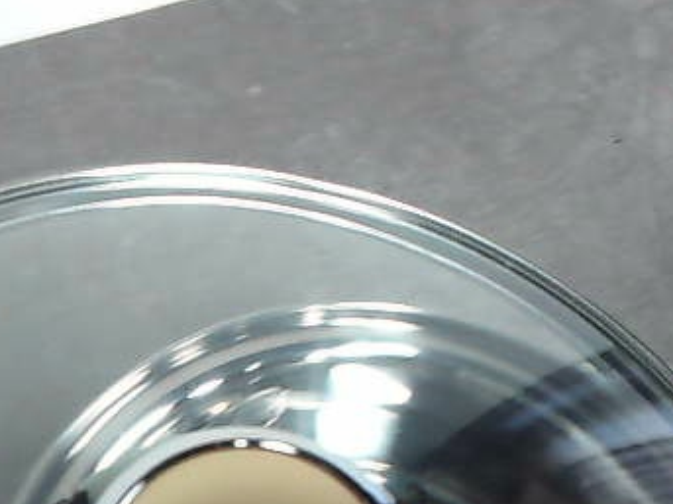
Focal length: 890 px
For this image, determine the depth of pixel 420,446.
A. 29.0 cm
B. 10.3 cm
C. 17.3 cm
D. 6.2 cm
C. 17.3 cm
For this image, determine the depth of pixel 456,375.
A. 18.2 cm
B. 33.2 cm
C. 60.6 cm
A. 18.2 cm
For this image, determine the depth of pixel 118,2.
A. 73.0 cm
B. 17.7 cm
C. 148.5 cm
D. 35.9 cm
A. 73.0 cm
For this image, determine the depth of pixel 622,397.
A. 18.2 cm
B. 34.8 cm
A. 18.2 cm
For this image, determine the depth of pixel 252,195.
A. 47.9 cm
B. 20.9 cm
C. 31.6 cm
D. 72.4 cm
B. 20.9 cm
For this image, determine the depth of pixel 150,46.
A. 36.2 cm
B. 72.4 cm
B. 72.4 cm
